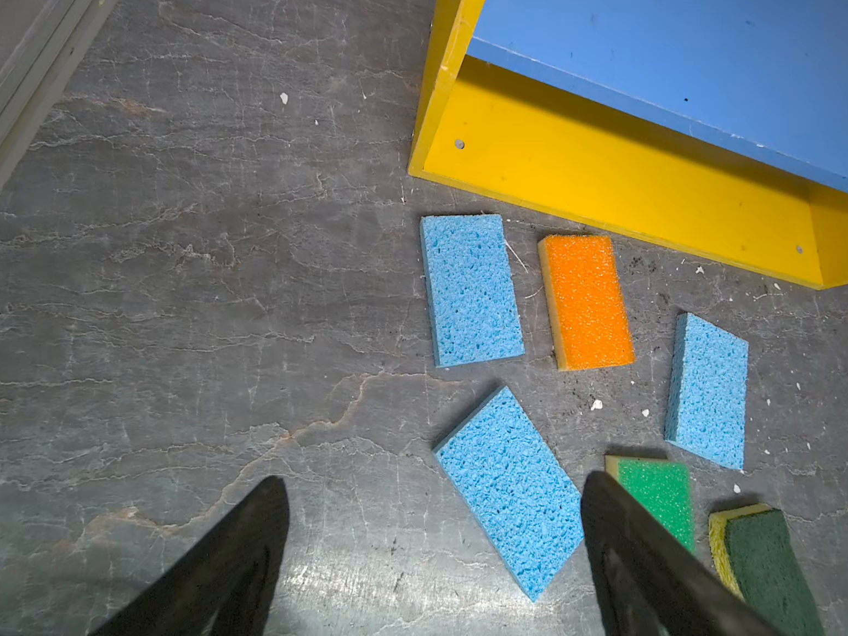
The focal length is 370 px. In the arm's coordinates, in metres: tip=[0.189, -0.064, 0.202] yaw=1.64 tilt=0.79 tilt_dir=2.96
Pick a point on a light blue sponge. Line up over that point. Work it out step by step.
Light blue sponge: at (710, 358)
Going straight down, the gripper lands at: (369, 443)
Gap right in the picture ≈ 0.324 m
Gap up in the picture ≈ 0.066 m
Picture right, in the arm's axes = (cos(yaw), sin(yaw)) = (cos(1.64), sin(1.64)) = (-0.069, 0.998)
Picture up, in the arm's axes = (-sin(yaw), cos(yaw)) = (-0.998, -0.069)
Move = gap right × picture right + gap up × picture up = 0.324 × (-0.069, 0.998) + 0.066 × (-0.998, -0.069) = (-0.088, 0.319) m
Goal = tip + move = (0.189, -0.064) + (-0.088, 0.319) = (0.101, 0.255) m
Length of the move = √((-0.088)² + 0.319²) = 0.331 m
Already lined up (within 0.02 m)? 0.331 ≥ 0.02, so no
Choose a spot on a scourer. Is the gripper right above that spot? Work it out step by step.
Scourer: at (578, 264)
Going straight down, the gripper lands at: (369, 443)
Gap right in the picture ≈ 0.182 m
Gap up in the picture ≈ 0.142 m
Picture right, in the arm's axes = (cos(yaw), sin(yaw)) = (cos(1.64), sin(1.64)) = (-0.069, 0.998)
Picture up, in the arm's axes = (-sin(yaw), cos(yaw)) = (-0.998, -0.069)
Move = gap right × picture right + gap up × picture up = 0.182 × (-0.069, 0.998) + 0.142 × (-0.998, -0.069) = (-0.154, 0.172) m
Goal = tip + move = (0.189, -0.064) + (-0.154, 0.172) = (0.035, 0.108) m
Length of the move = √((-0.154)² + 0.172²) = 0.231 m
Lined up (within 0.02 m)? 0.231 ≥ 0.02, so no
